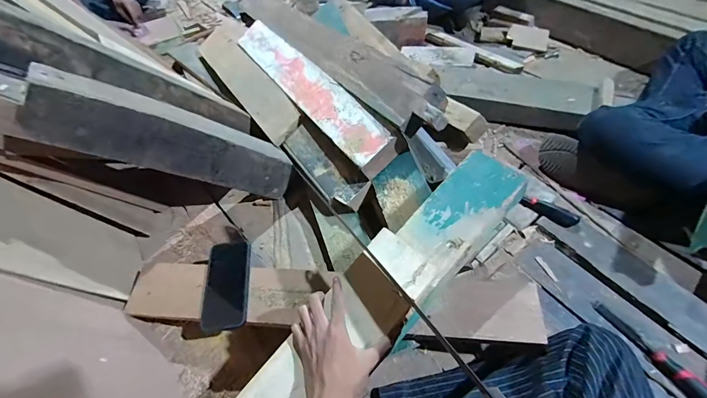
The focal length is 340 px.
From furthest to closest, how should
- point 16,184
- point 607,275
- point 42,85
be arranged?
point 607,275 > point 16,184 > point 42,85

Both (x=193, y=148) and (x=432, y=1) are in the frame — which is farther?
(x=432, y=1)

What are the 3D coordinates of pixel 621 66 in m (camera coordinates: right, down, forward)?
(0.881, -0.435, 1.111)

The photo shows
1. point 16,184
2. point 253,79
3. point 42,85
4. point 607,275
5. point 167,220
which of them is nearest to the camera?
point 42,85

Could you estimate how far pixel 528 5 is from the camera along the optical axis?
128.3cm

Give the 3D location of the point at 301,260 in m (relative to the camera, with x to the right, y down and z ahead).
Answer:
(-0.119, 0.141, 0.778)

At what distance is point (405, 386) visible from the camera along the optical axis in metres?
0.604

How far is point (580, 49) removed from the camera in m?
1.196

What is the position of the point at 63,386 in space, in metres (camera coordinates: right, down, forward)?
(-0.353, 0.228, 0.412)

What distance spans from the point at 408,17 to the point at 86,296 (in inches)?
45.76

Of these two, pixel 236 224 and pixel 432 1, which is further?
pixel 432 1

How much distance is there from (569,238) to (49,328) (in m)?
0.958

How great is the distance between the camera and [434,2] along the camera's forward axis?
4.226 ft

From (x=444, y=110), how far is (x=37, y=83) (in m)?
0.776

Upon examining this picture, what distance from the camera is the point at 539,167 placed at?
88.0 centimetres

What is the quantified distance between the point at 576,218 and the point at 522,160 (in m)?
0.213

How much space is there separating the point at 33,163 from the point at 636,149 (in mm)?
1220

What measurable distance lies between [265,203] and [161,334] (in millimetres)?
358

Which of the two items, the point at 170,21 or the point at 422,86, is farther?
the point at 170,21

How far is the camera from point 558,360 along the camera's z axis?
50.3cm

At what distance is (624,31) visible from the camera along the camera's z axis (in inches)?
42.09

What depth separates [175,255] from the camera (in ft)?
2.600

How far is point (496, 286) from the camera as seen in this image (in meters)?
0.577
